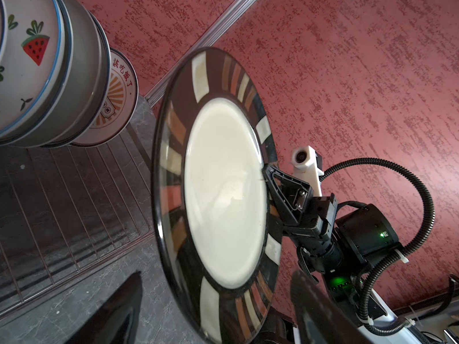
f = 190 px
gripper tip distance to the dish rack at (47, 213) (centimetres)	31.4
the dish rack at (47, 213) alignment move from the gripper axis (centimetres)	25.0 left / 9.4 down
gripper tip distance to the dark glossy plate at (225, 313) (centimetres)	5.2
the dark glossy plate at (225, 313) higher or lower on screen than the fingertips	lower
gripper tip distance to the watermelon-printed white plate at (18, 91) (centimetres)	28.2
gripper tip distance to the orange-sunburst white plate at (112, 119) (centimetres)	34.6
